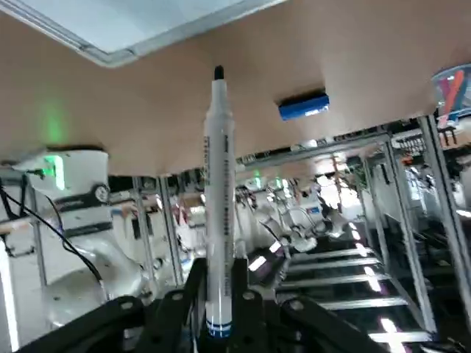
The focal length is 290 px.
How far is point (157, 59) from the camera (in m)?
0.369
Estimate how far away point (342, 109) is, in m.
0.811
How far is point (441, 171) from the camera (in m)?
1.037
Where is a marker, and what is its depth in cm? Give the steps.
Position in the image: (219, 176)
Opposite edges: (219, 66), (219, 337)
Size in pixels = 337 − 66 = 271 px
Physical size ≈ 13.6 cm
Depth = focal length × physical size ÷ size in pixels = 290 × 13.6 ÷ 271 = 14.6 cm
